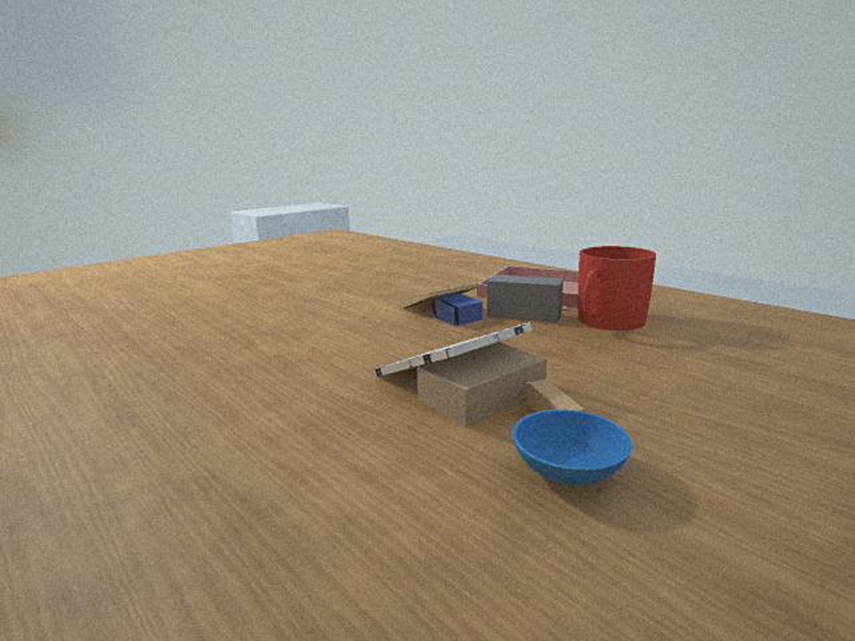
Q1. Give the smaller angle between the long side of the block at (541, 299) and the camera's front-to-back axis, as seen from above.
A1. 69 degrees

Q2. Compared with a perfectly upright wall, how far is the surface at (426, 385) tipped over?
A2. 0 degrees

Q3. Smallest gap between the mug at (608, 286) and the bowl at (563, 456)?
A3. 0.26 m

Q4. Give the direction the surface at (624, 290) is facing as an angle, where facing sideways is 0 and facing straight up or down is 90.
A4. 2 degrees

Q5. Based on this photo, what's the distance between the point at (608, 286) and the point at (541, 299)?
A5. 0.09 m

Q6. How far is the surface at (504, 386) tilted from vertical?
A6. 0 degrees

